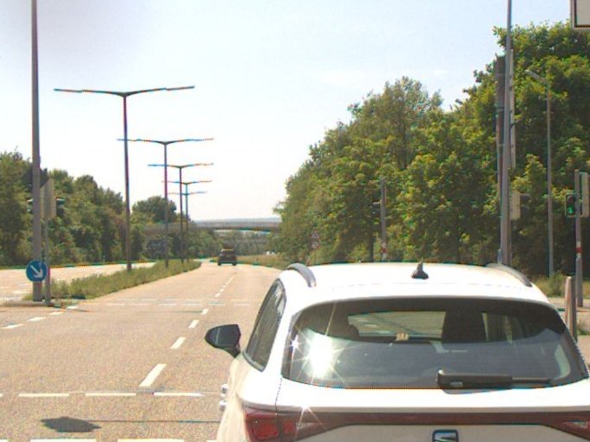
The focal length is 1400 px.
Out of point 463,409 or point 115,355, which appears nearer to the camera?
point 463,409

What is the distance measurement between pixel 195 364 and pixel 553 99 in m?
42.5

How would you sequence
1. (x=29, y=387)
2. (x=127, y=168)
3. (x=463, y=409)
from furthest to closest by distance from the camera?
(x=127, y=168) > (x=29, y=387) > (x=463, y=409)

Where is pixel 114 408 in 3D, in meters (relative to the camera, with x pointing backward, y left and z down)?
(-13.47, 1.74, 1.72)

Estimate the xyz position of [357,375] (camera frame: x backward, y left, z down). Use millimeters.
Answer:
(-5086, -226, 536)

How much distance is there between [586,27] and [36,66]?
25.7 m

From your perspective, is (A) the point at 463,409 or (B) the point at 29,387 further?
(B) the point at 29,387

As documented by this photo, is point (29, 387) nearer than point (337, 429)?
No

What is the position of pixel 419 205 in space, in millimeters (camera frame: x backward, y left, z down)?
(-65049, -5776, -674)

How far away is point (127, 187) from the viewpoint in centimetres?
6867

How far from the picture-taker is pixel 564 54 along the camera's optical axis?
2453 inches

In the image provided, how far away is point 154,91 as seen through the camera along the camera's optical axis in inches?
2709

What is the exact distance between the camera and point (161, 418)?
42.1 feet

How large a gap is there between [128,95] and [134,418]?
56700 mm

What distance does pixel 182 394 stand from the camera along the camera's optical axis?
1490 centimetres

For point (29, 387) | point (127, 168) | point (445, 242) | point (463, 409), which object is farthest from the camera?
point (127, 168)

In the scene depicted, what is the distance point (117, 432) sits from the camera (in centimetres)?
1184

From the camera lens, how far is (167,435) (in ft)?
37.9

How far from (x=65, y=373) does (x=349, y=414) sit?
42.3 ft

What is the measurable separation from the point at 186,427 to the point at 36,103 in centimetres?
2782

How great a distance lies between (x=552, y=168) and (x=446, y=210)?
18.6 feet

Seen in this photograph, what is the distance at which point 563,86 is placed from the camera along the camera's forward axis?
60.2 metres

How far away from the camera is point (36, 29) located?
1539 inches
